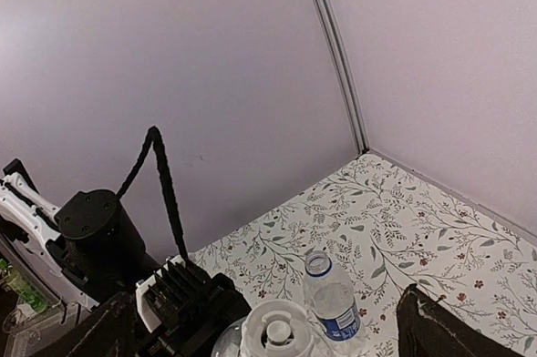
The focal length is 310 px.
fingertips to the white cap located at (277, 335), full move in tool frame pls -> right by 5 mm / down by 30 mm / forward by 8 mm
